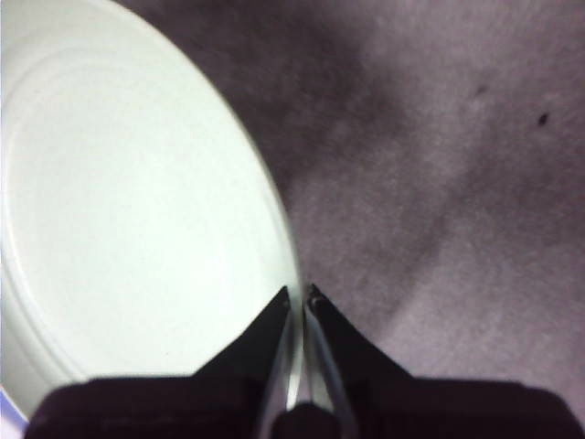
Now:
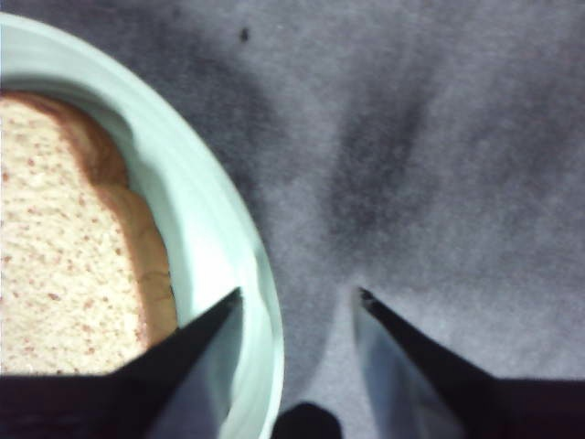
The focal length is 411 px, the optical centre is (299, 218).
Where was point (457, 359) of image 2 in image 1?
on the gripper
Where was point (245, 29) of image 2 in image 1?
[545, 115]
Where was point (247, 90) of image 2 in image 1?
[531, 162]
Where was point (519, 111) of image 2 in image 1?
out of view
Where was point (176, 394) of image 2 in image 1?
on the gripper
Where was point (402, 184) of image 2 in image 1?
out of view
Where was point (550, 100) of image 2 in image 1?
out of view
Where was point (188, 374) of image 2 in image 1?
on the gripper
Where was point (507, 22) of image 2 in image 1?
out of view
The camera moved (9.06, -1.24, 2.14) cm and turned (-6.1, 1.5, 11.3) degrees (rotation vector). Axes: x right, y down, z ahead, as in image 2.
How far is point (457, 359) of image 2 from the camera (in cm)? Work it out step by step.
Same point in image 1: it moves with the camera, so can't triangulate
Depth ≈ 8.8 cm
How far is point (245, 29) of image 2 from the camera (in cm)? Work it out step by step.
Same point in image 1: (545, 115)
Lens distortion: small
Corrected for the turn = (545, 115) rotated by (6.1, -1.5, -11.3) degrees = (510, 22)
Shift in x = 510 − 245 = 265 px
Pixels from centre = 510 − 299 = 211 px
Depth = (focal length × move right − pixels from centre × move ahead) ÷ shift = (411 × 9.06 − 211 × 2.14) ÷ 265 = (3723.66 − 451.54) ÷ 265 = 3272.12 ÷ 265 = 12.3 cm
